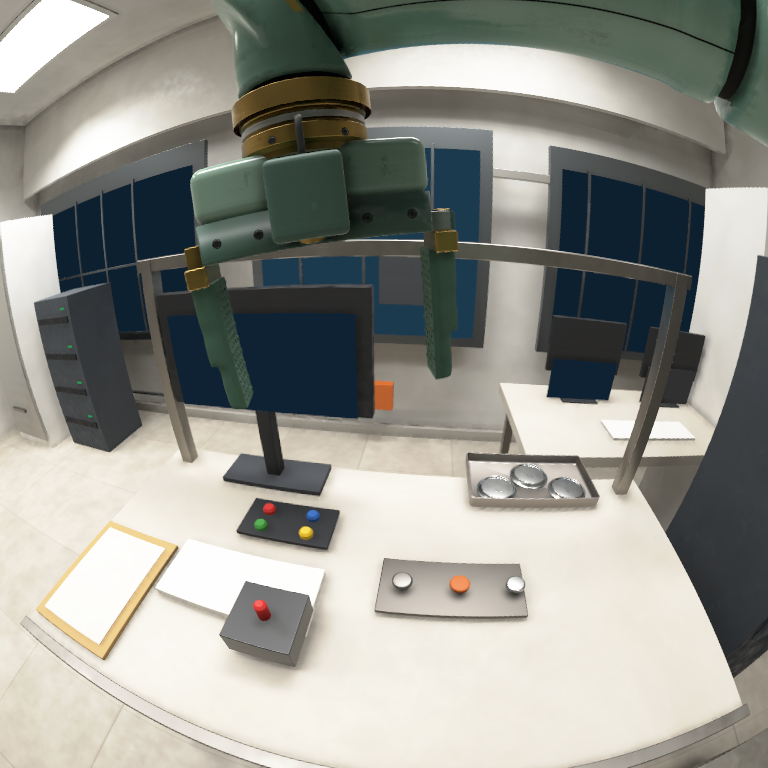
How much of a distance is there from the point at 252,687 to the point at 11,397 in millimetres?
3648

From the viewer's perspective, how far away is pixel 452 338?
2213 mm

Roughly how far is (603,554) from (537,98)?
2.34 m

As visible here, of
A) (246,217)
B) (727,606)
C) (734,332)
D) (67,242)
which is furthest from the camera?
(67,242)

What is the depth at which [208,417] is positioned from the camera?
2.80 m

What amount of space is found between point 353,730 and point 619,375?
2.81m

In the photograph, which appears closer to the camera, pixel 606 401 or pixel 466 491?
pixel 466 491

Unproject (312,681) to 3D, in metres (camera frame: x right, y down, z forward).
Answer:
(-0.105, 0.438, 0.401)

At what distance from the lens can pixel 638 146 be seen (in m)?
1.68

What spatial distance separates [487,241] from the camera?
1.94 metres

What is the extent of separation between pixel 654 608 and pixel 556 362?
111.2 cm

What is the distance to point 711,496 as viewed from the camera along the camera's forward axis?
2.245 ft

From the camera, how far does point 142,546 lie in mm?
588

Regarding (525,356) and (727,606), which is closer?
(727,606)

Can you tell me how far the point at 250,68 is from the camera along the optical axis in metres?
0.11

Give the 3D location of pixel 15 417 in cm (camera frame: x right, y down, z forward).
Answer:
(-350.9, 31.9, 216.1)

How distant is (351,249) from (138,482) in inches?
89.92

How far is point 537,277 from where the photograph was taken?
2203 mm

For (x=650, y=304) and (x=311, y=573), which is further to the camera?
(x=650, y=304)

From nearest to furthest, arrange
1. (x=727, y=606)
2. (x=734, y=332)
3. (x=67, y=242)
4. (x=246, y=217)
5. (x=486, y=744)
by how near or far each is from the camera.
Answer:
(x=246, y=217) → (x=486, y=744) → (x=727, y=606) → (x=734, y=332) → (x=67, y=242)

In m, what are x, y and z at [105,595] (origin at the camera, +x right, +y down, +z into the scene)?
(-0.525, 0.399, 0.457)

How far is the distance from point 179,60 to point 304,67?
3.04 metres

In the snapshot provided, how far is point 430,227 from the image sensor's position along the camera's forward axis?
15.8cm
